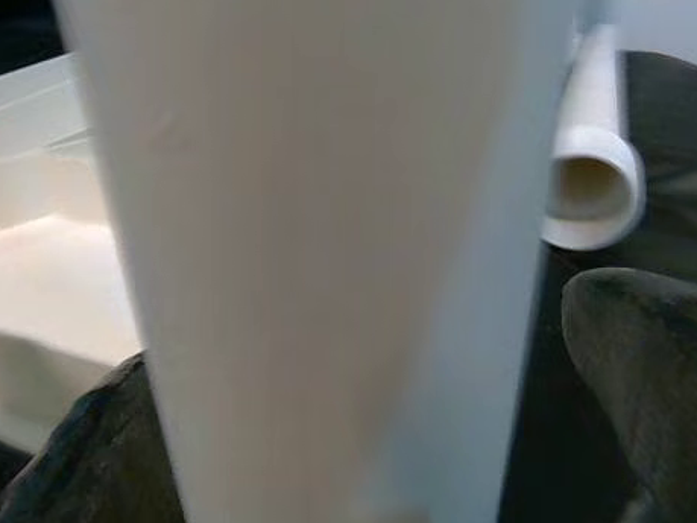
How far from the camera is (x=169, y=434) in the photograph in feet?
0.23

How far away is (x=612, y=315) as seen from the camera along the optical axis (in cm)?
8.4

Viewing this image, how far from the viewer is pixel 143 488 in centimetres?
6.6

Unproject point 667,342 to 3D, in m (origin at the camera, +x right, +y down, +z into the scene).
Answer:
(0.038, 0.010, 0.074)

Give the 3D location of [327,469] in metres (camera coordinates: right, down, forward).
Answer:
(-0.002, 0.022, 0.064)

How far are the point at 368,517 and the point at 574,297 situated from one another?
4.7 centimetres

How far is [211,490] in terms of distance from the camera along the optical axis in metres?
0.07

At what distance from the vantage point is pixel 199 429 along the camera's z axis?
0.07 metres

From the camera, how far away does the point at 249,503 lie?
0.223ft

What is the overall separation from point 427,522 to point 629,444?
0.03 m

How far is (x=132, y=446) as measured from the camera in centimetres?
6.6

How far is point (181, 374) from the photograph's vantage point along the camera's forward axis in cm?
6.5

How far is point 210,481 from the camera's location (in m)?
0.07

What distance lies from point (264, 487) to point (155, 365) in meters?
0.02

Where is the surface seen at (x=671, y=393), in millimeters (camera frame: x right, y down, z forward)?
(37, 15, 70)

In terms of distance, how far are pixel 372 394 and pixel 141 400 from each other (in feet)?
0.09
